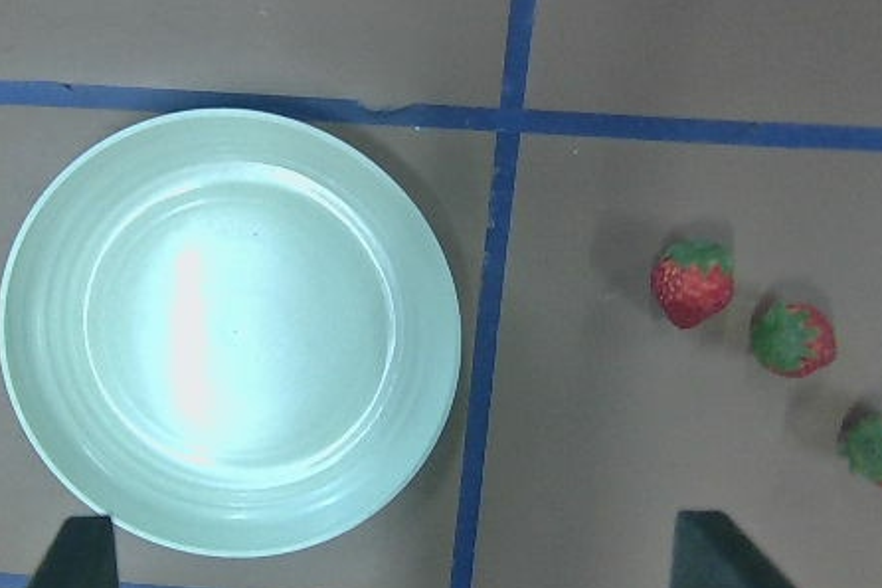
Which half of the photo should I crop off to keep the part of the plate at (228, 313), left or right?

right

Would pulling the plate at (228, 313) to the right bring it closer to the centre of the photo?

yes

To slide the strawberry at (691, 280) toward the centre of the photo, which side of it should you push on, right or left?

right

